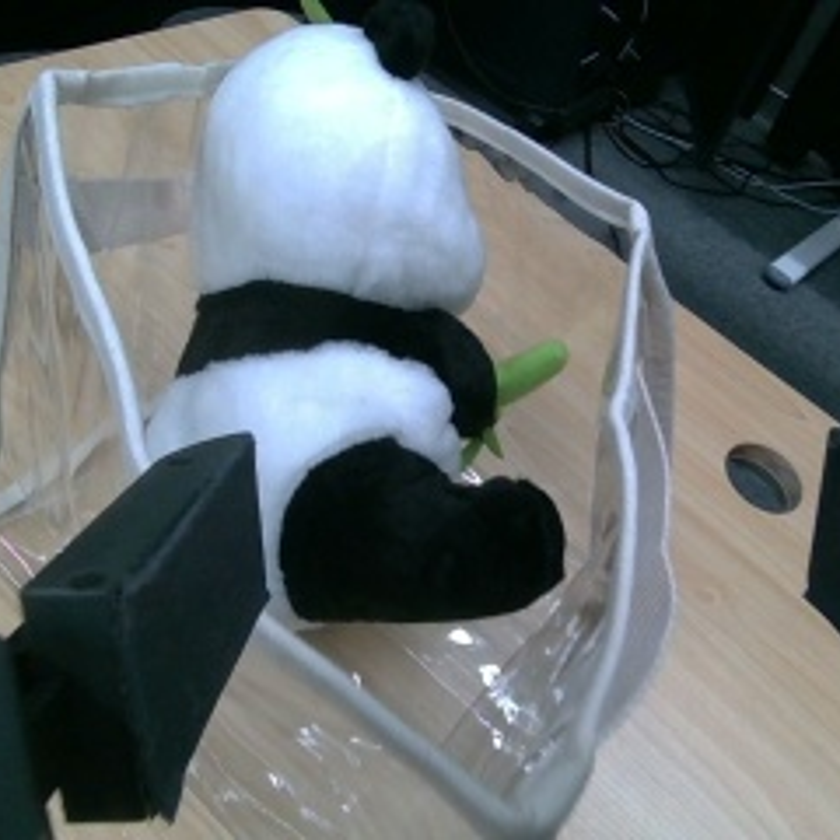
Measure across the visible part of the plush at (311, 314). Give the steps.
Real span ~ 18.9 cm
Opposite edges: (245, 58), (390, 621)
Apparent span = sqrt((390 - 245)**2 + (621 - 58)**2) = 581 px
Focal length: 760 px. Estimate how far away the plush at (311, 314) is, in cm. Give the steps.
Depth = focal length * real span / apparent span = 760 * 18.9 / 581 = 24.7 cm
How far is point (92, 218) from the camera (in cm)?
26.0
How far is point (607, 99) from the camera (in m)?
1.912
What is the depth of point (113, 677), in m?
0.062
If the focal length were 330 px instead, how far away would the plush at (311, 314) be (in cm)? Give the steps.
Depth = focal length * real span / apparent span = 330 * 18.9 / 581 = 10.7 cm
